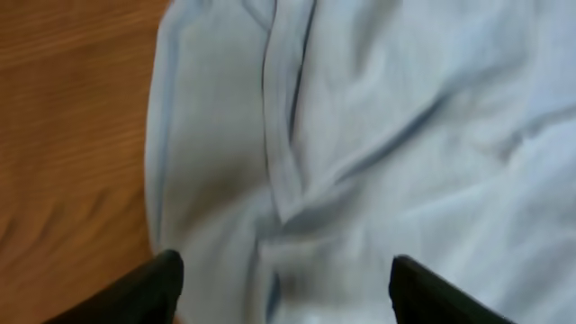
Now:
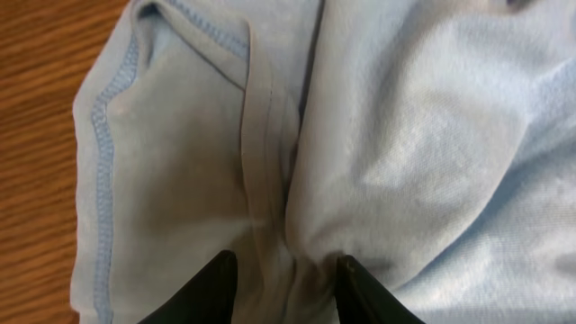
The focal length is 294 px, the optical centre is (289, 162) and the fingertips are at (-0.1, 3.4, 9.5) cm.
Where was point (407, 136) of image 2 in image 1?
[376, 66]
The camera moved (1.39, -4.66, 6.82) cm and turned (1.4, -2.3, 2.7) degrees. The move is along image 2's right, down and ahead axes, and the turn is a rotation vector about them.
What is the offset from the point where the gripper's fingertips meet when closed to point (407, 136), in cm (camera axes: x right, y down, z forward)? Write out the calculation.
Match in image 1: (376, 66)
Lens distortion: small
Without the rotation = (376, 66) rotated by (-1.4, 2.3, -2.7) degrees = (384, 68)
Shift in y = 68 - 136 = -68 px
Pixels from centre = 68 - 162 = -94 px
Depth = (focal length * move down - pixels from centre * move ahead) / shift = (294 * (-4.66) - (-94) * 6.82) / (-68) = (-1370.04 - (-641.08)) / (-68) = -728.96 / (-68) = 10.7 cm
Right of the camera = (x - centre x) * depth / focal length = (407 - 289) * 10.7 / 294 = 4.3 cm
Down from the camera = (y - centre y) * depth / focal length = (136 - 162) * 10.7 / 294 = -0.9 cm
Offset = (right, down, depth) - fingertips = (4.3, -0.9, 10.7) - (-0.1, 3.4, 9.5) = (4.4, -4.3, 1.2) cm
Would closing now pinch that exact spot? no
